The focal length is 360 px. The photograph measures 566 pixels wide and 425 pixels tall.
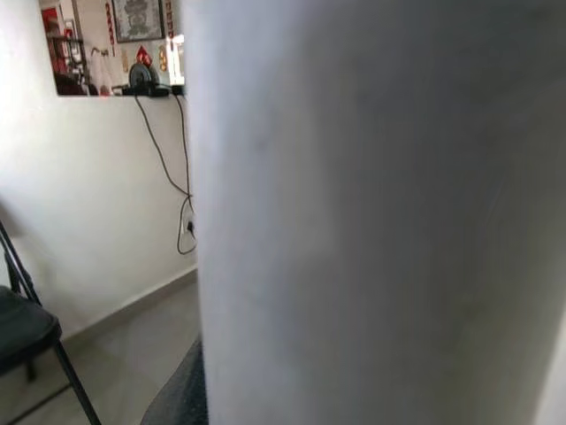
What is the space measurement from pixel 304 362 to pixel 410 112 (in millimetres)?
53

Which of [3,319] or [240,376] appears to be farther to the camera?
[3,319]

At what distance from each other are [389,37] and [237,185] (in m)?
0.041

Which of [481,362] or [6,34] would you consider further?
[6,34]

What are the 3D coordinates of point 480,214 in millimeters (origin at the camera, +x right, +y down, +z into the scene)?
(38, 1, 69)

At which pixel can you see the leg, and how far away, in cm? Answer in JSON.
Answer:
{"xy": [380, 213], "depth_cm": 6.8}

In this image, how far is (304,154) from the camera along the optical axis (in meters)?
0.071

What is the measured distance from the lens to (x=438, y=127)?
6.6 centimetres

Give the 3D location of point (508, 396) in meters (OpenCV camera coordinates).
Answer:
(0.047, 0.039, 0.076)

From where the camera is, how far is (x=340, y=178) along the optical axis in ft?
0.226

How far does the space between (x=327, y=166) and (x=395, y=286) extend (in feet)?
0.089

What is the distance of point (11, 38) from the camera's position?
2.917ft

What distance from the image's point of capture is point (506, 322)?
7.3 cm

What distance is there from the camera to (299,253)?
0.071 m

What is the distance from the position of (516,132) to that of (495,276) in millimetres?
28

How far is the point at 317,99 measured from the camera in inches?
2.71

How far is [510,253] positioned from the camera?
7.1 cm
